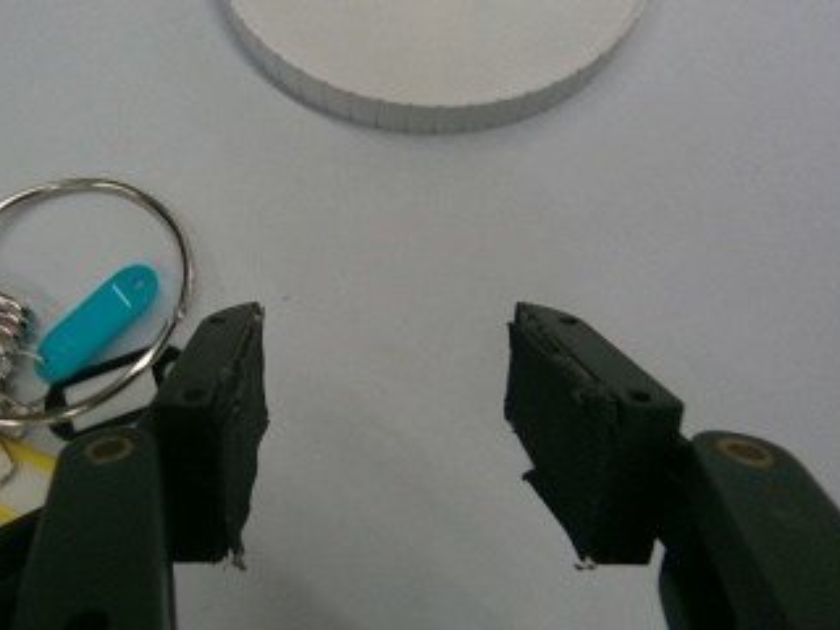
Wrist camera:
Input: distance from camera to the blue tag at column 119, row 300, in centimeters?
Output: 18.4 cm
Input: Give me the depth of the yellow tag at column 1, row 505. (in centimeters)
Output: 17.3 cm
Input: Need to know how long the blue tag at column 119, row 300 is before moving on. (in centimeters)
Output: 4.7 cm
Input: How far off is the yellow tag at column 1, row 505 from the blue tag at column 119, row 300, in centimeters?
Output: 7.1 cm
